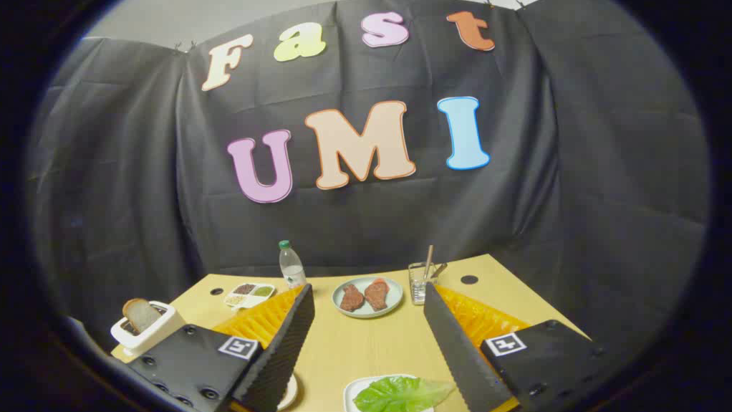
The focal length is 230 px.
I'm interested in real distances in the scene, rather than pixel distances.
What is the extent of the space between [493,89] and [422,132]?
0.393 m

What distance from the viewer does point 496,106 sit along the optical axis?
0.762 metres

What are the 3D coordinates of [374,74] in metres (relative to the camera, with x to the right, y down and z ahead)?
(0.030, -0.581, 0.778)

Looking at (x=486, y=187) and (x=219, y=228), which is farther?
(x=219, y=228)

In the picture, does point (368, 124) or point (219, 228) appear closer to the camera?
point (368, 124)

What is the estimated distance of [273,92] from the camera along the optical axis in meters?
0.803

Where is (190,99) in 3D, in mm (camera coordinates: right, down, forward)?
(-879, -586, 793)

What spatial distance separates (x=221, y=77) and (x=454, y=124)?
1.085 meters

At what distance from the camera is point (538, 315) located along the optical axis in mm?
420

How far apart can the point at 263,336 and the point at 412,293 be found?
0.588 meters

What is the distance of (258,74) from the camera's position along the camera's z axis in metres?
0.792

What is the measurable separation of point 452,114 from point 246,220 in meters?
0.973

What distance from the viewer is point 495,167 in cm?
80.4

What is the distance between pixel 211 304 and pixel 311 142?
776 millimetres

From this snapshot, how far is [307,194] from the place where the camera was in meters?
0.886

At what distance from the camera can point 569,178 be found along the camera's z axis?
72.4 centimetres

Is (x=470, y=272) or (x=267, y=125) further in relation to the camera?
(x=267, y=125)

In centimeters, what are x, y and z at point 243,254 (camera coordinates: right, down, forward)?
(-55.3, 25.6, 94.4)

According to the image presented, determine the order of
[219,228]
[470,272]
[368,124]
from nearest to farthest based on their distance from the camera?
[470,272]
[368,124]
[219,228]

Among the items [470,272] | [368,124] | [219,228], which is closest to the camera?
[470,272]

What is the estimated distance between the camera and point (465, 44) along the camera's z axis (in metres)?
0.720

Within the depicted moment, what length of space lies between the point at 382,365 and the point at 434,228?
62.5cm

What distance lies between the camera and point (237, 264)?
37.24 inches
